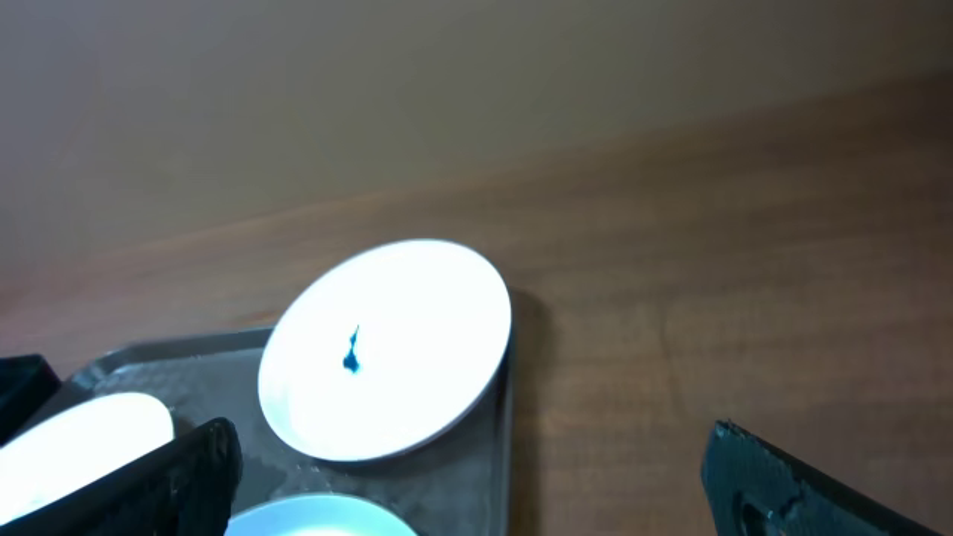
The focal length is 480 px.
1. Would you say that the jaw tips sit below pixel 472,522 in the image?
No.
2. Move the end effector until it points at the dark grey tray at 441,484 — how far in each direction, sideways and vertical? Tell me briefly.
Go 0.018m to the left and 0.151m down.
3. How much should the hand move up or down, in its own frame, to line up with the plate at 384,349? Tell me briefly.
It's 0.130m down.
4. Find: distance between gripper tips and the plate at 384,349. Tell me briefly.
I'd put it at 0.266m.
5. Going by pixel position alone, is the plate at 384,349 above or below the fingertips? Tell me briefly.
In the frame, the plate at 384,349 is above the fingertips.
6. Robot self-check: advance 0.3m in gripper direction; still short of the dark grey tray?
no
